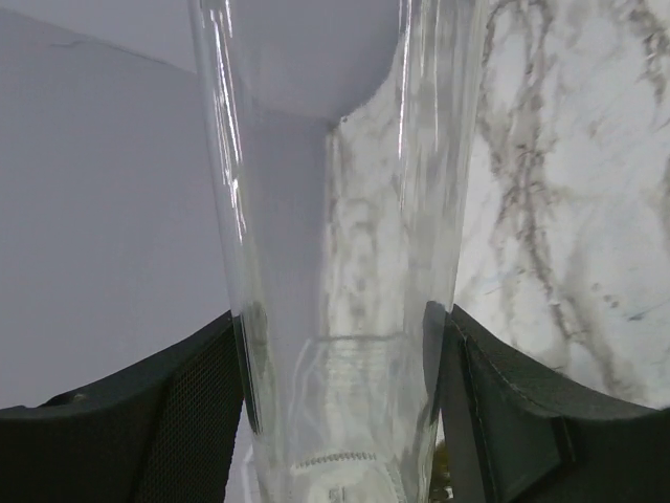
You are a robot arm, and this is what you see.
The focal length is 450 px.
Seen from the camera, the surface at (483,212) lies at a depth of four hundred thirty-three millimetres.
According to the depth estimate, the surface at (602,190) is three hundred twenty-five millimetres from the camera.
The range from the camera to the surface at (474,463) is ninety-eight millimetres.
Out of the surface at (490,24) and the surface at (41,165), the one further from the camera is the surface at (41,165).
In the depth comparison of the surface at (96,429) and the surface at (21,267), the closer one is the surface at (96,429).
